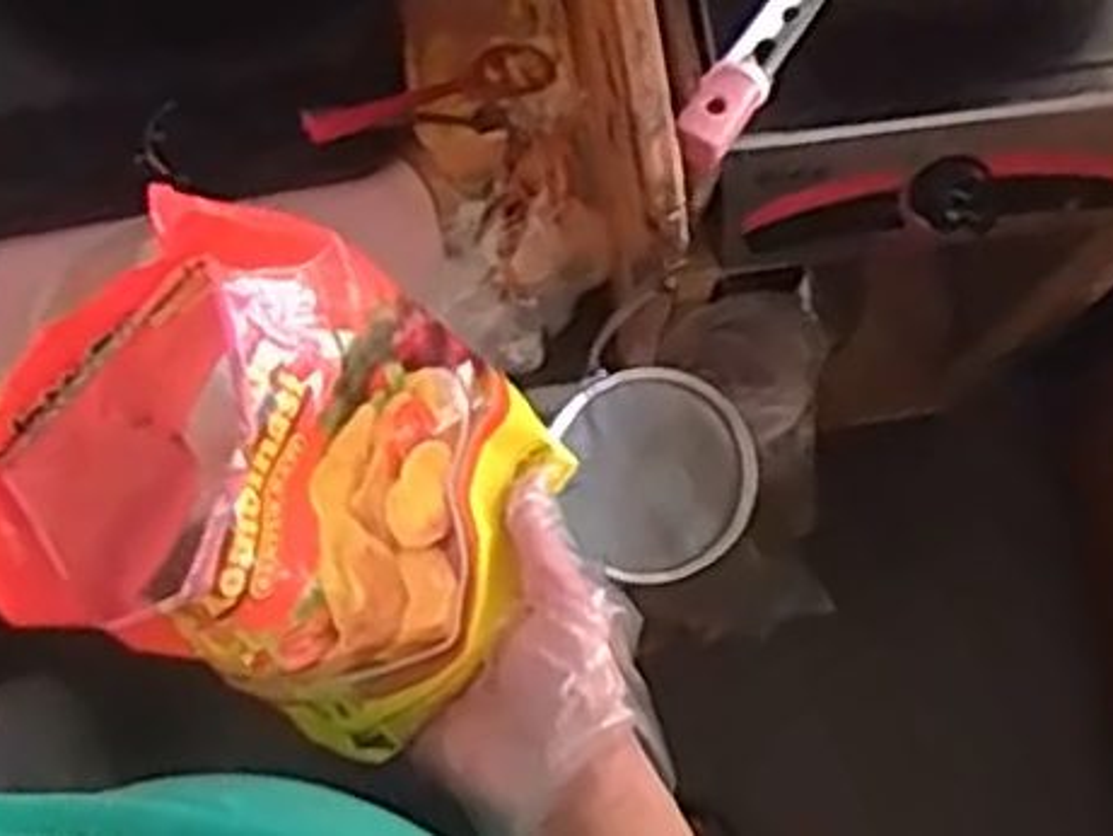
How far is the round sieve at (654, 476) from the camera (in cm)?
81.7
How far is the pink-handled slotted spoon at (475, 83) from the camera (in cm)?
86.6
